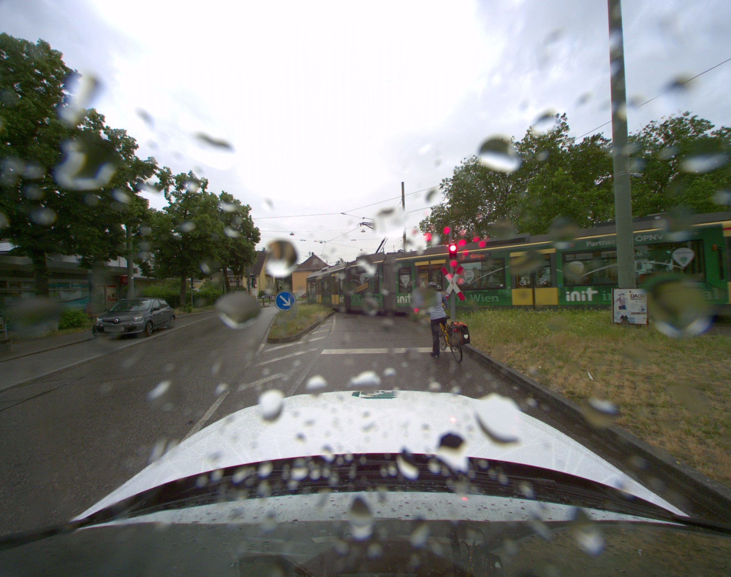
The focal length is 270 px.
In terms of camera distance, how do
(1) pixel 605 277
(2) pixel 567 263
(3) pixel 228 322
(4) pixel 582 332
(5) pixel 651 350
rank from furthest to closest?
1. (2) pixel 567 263
2. (1) pixel 605 277
3. (3) pixel 228 322
4. (4) pixel 582 332
5. (5) pixel 651 350

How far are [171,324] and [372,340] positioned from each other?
1112cm

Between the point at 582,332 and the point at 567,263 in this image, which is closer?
the point at 582,332

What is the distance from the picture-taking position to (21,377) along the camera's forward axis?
583cm

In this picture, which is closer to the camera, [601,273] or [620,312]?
[620,312]

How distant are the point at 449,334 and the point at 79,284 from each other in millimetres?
27152

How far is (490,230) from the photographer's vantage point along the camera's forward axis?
3532 centimetres

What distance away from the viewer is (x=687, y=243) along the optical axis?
884 centimetres

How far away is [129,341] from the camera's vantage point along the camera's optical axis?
10.3m

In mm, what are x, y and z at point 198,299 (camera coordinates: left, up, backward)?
(20107, -1504, -31939)

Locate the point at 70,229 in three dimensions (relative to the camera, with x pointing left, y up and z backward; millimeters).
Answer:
(14654, 2761, -13340)

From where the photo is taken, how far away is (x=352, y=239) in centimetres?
2420

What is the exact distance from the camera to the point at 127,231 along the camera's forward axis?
17.4 m

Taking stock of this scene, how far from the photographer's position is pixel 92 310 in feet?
56.1

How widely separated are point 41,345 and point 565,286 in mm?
18248

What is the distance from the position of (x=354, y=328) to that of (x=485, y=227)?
1026 inches

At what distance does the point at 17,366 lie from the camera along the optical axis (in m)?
6.67

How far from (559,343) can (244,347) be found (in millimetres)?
8256

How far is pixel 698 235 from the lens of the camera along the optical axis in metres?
8.18

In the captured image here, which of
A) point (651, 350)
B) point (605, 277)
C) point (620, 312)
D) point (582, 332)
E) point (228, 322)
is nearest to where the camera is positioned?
point (651, 350)

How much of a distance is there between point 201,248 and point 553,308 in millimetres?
23331

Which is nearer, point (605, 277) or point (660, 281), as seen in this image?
point (605, 277)

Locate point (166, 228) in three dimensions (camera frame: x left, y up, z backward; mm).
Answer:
(15154, 4298, -20293)
